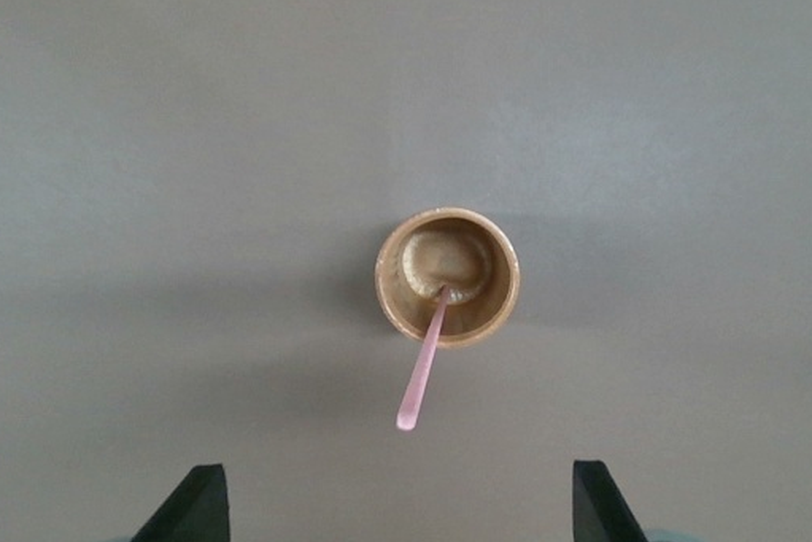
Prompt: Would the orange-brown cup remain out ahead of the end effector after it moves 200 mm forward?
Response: Yes.

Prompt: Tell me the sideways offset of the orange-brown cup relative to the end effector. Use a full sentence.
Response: The arm's lateral step to align the jaws with the orange-brown cup is 17 mm to the right.

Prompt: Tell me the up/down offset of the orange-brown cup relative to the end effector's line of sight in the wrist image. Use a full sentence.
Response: Relative to where the jaws point in the wrist view, the orange-brown cup is 31 mm up.

